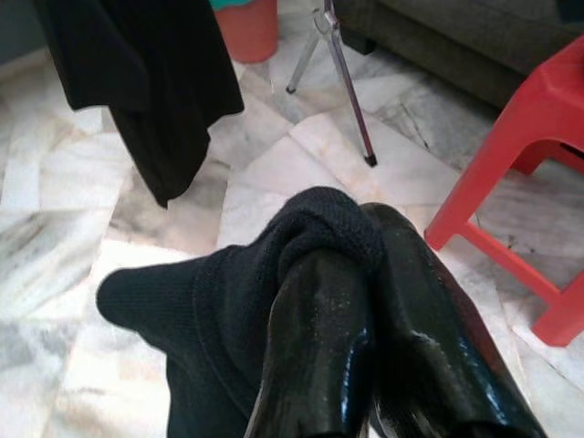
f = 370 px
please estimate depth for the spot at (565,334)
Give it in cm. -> Depth: 68.6 cm.
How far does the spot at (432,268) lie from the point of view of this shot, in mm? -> The depth is 67 mm.
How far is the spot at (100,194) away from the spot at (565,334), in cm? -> About 112.6 cm, straight-line.
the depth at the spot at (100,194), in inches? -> It's 39.9 in away.
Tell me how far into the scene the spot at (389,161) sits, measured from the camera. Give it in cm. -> I'd estimate 97.9 cm.
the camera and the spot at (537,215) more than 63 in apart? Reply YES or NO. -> NO
